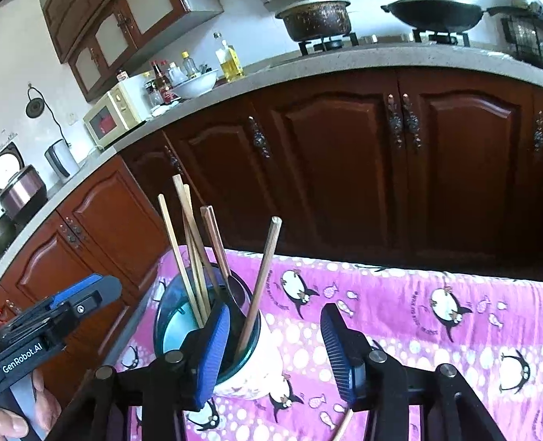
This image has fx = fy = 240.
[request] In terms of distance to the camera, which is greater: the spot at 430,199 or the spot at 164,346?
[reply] spot at 430,199
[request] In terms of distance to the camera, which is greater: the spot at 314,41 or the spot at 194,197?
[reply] spot at 194,197
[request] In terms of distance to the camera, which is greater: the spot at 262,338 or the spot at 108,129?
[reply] spot at 108,129
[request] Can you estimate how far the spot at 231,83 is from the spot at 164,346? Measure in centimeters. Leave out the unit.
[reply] 64.4
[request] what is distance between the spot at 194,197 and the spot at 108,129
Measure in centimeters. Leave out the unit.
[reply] 79.6
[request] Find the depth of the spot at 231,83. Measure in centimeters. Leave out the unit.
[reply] 60.0
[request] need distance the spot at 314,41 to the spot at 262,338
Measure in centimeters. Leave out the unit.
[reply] 88.0
